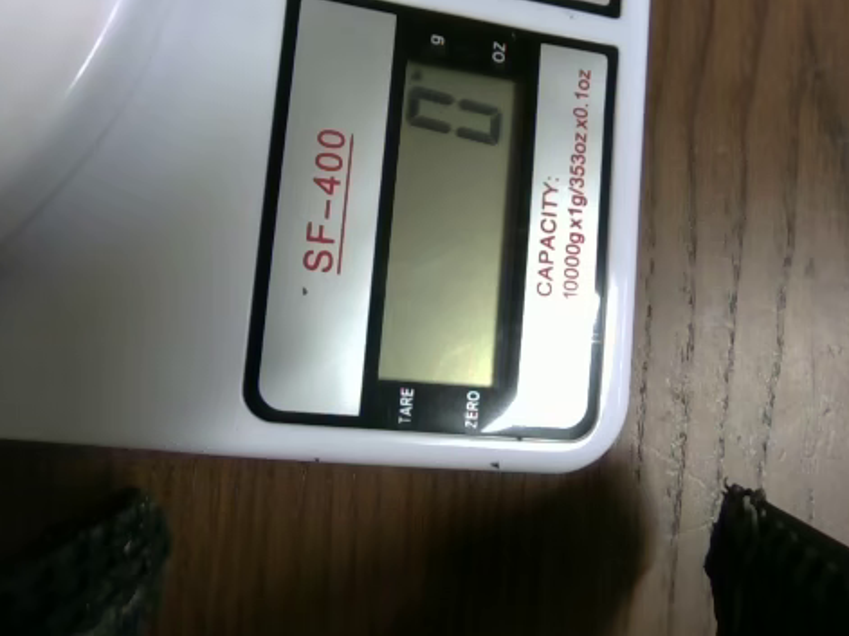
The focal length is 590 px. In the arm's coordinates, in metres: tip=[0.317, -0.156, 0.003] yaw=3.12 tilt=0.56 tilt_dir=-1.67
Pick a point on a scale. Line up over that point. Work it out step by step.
Scale: at (273, 247)
Going straight down, the gripper lands at: (434, 510)
Offset right in the picture: about -0.026 m
Offset up in the picture: about 0.044 m
Picture right, in the arm's axes = (cos(yaw), sin(yaw)) = (cos(3.12), sin(3.12)) = (-1.000, 0.022)
Picture up, in the arm's axes = (-sin(yaw), cos(yaw)) = (-0.022, -1.000)
Move = offset right * picture right + offset up * picture up = -0.026 * (-1.000, 0.022) + 0.044 * (-0.022, -1.000) = (0.025, -0.045) m
New position = tip + move = (0.317, -0.156) + (0.025, -0.045) = (0.342, -0.201) m
Distance to move = sqrt(0.025^2 + (-0.045)^2) = 0.051 m
Lined up already (within 0.02 m)? 0.051 >= 0.02, so no
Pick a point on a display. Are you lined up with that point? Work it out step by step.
Display: at (458, 125)
Going straight down, the gripper lands at: (434, 510)
Offset right in the picture: about 0.003 m
Offset up in the picture: about 0.066 m
Picture right, in the arm's axes = (cos(yaw), sin(yaw)) = (cos(3.12), sin(3.12)) = (-1.000, 0.022)
Picture up, in the arm's axes = (-sin(yaw), cos(yaw)) = (-0.022, -1.000)
Move = offset right * picture right + offset up * picture up = 0.003 * (-1.000, 0.022) + 0.066 * (-0.022, -1.000) = (-0.004, -0.066) m
New position = tip + move = (0.317, -0.156) + (-0.004, -0.066) = (0.313, -0.222) m
Distance to move = sqrt((-0.004)^2 + (-0.066)^2) = 0.066 m
Lined up (within 0.02 m)? 0.066 >= 0.02, so no
